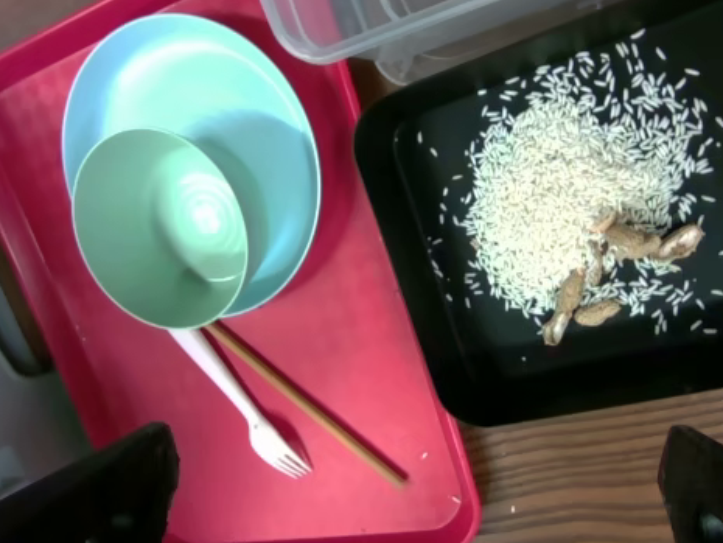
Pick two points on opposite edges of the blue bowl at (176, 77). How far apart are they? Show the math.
Actual size ≈ 18.0 cm
Edge pixels: (85, 60), (313, 236)
Size in pixels = √((313 - 85)² + (236 - 60)²) = 288 px
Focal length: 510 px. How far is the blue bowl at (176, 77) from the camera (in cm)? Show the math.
Distance from the camera = focal length × actual size / size in pixels = 510 × 18.0 / 288 = 31.9 cm
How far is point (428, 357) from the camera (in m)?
0.287
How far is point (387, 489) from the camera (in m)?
0.358
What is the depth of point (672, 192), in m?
0.263
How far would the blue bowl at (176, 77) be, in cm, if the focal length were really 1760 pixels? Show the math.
Distance from the camera = focal length × actual size / size in pixels = 1760 × 18.0 / 288 = 110.0 cm
